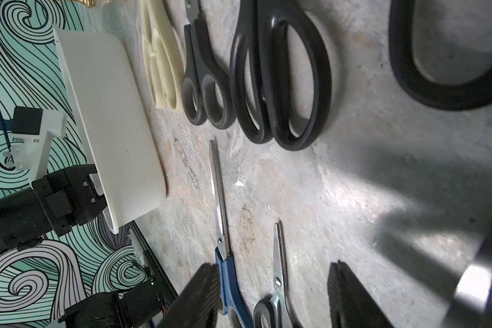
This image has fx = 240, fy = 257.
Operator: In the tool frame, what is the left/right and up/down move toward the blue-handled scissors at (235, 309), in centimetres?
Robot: 3.0 to the left, then 13.2 down
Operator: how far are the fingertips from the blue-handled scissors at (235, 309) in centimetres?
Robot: 15.0
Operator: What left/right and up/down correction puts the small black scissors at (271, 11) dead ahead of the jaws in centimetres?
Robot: 0.0 to the right, then 8.6 up
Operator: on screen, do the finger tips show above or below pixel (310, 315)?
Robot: above
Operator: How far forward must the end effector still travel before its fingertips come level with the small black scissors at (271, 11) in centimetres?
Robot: 4.5
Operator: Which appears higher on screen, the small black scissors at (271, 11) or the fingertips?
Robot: the small black scissors at (271, 11)
